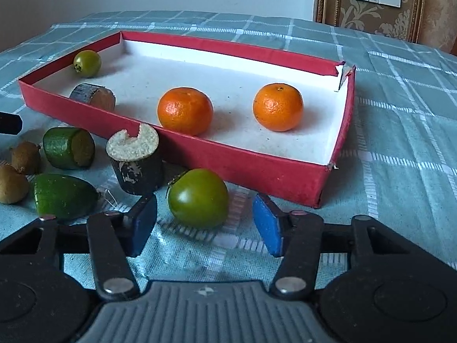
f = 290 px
The larger green tomato seen at <198, 199> measures 3 cm across.
The distance between the lens and the larger green tomato seen at <198, 199> is 15 cm.
Between the dark stub and the small green tomato seen at <87, 61>, the one closer to the camera is the dark stub.
The distance separating the larger green tomato seen at <198, 199> and the small green tomato seen at <87, 61> is roughly 26 cm.
Seen from the camera, the red box lies at a depth of 18 cm.
The dark stub seen at <136, 165> lies at a distance from the red box seen at <247, 169> of about 7 cm.
